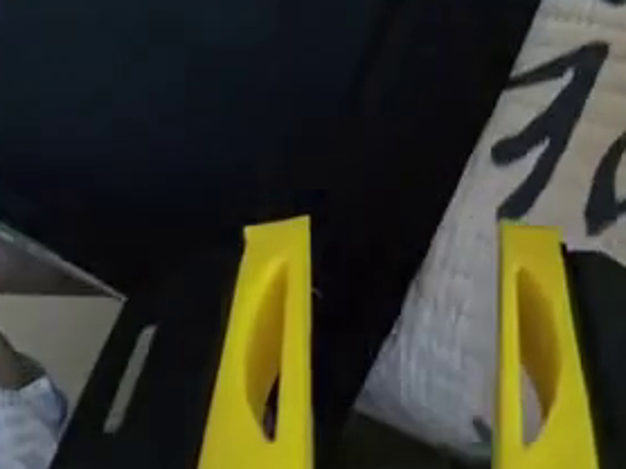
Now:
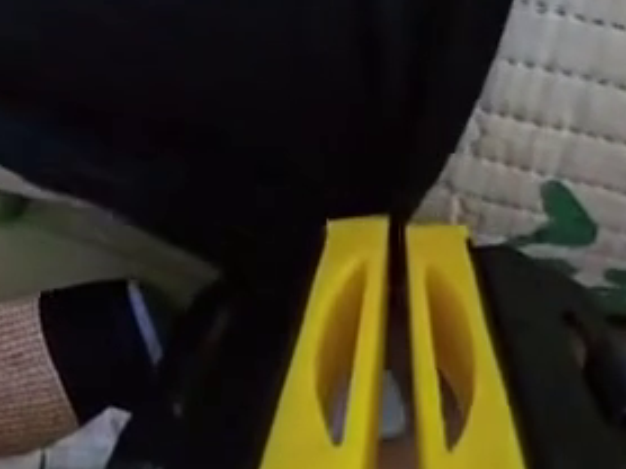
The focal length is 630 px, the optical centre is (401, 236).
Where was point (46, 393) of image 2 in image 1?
out of view
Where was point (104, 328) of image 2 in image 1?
hidden
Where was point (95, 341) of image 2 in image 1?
hidden
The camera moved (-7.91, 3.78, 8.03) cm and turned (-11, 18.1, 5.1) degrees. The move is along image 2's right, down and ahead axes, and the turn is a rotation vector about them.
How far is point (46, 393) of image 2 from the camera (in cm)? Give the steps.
Match in image 1: out of view, so can't triangulate
Depth ≈ 32.7 cm
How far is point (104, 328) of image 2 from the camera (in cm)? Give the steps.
Match in image 1: hidden, so can't triangulate
Depth ≈ 32.9 cm
